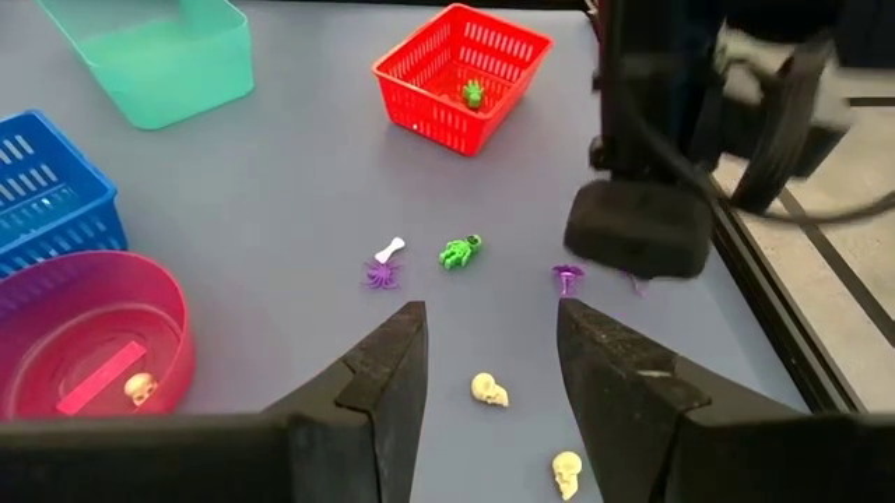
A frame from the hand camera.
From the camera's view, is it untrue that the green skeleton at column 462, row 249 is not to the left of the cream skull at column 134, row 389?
no
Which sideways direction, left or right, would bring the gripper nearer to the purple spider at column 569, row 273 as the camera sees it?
right
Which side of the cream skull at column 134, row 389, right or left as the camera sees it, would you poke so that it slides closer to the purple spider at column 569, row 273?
left
